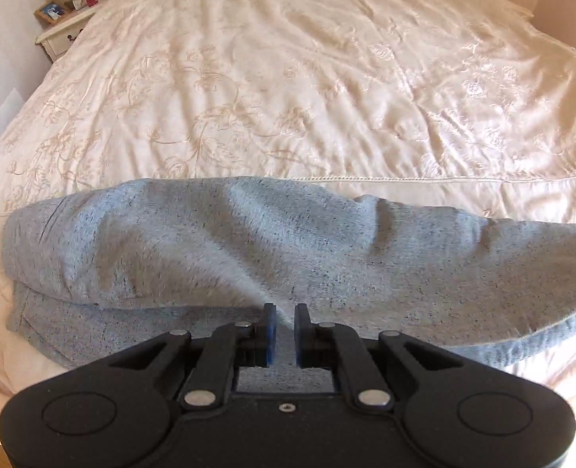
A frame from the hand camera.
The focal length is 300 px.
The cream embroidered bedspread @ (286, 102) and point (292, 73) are 8 cm apart.
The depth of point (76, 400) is 5 cm.
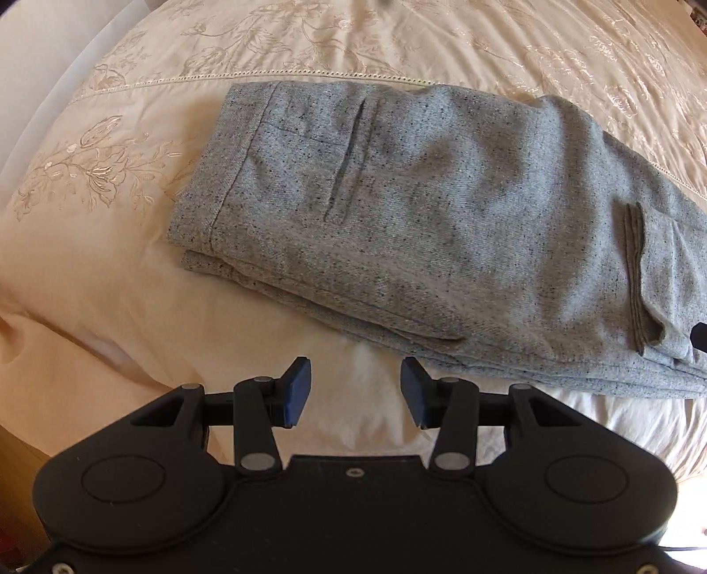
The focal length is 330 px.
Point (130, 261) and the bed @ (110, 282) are 3 cm apart.
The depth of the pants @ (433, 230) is 20 cm.
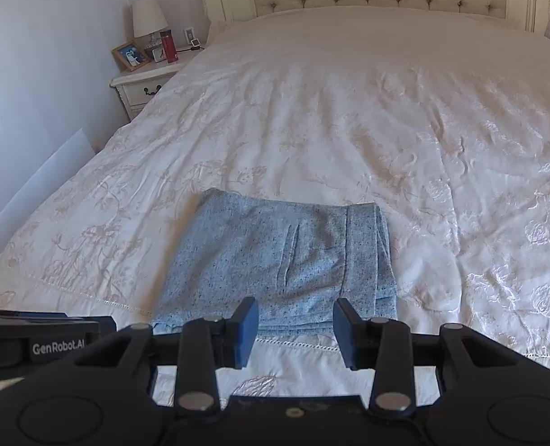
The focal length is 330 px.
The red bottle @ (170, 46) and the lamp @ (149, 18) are 31 cm apart.
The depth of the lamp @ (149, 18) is 164 cm.
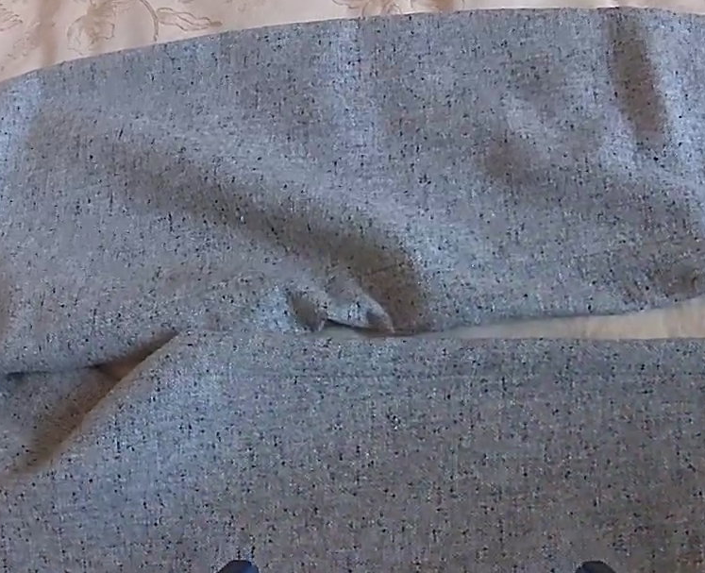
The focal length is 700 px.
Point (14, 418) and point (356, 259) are 18 cm apart.
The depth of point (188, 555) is 27 cm.
